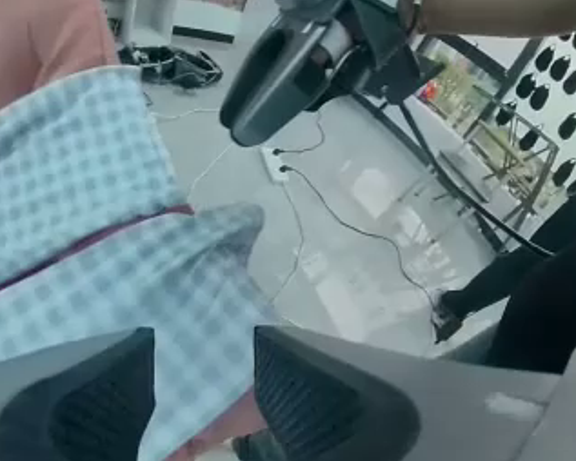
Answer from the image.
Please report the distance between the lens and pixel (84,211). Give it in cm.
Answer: Roughly 19.3 cm.
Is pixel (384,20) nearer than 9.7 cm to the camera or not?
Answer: Nope.
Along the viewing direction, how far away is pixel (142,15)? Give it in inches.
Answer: Roughly 63.6 in.
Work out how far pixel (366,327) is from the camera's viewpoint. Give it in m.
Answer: Roughly 1.127 m.
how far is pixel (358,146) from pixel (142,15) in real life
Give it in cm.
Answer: Roughly 208.5 cm.
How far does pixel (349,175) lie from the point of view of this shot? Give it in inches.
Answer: Roughly 70.1 in.
